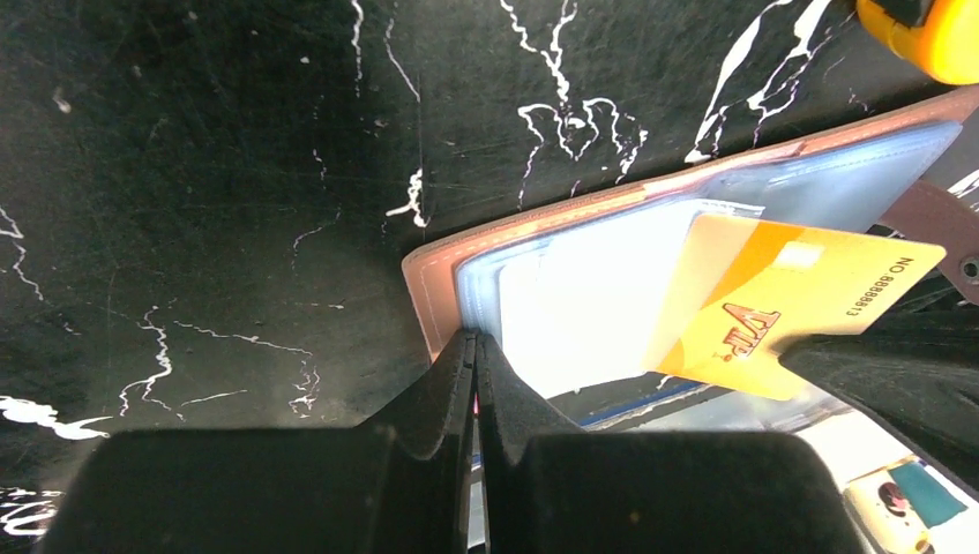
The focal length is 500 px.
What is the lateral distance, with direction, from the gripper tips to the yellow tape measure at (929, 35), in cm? right: 7.6 cm
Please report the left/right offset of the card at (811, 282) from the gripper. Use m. right: 0.088 m
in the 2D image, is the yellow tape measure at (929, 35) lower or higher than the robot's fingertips higher
